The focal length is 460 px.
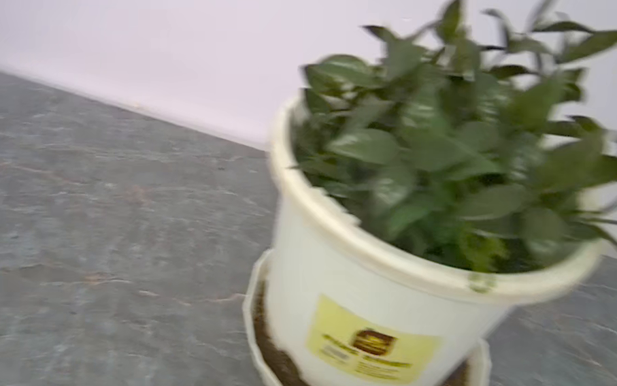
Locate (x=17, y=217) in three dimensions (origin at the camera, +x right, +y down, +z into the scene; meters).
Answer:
(-0.242, 0.018, 0.340)

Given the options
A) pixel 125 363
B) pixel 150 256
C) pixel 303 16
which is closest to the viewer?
pixel 125 363

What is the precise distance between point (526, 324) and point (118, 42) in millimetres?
446

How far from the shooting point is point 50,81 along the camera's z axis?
49.9cm

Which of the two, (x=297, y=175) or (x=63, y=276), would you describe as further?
(x=63, y=276)

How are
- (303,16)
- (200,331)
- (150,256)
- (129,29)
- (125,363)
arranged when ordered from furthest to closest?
(129,29) > (303,16) > (150,256) > (200,331) > (125,363)

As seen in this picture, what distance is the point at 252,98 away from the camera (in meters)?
0.467

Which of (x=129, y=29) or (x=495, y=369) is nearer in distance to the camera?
(x=495, y=369)

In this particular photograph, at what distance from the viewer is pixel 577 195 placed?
0.186 metres

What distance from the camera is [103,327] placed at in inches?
11.47

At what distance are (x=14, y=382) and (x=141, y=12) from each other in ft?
1.110

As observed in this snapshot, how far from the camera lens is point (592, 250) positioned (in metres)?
0.193

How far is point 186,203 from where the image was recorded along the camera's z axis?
0.399m

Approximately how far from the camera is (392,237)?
197 millimetres

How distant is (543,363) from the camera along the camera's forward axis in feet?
1.195

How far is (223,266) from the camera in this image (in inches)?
14.06

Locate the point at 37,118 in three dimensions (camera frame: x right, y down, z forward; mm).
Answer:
(-285, -75, 442)

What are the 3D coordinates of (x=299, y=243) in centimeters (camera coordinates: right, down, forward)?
(-0.6, 2.4, 23.1)

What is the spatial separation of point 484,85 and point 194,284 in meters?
0.233

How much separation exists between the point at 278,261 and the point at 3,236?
0.760 feet

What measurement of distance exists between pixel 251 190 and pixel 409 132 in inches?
9.78

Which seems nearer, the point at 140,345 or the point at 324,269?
the point at 324,269

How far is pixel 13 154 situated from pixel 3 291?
15.6cm
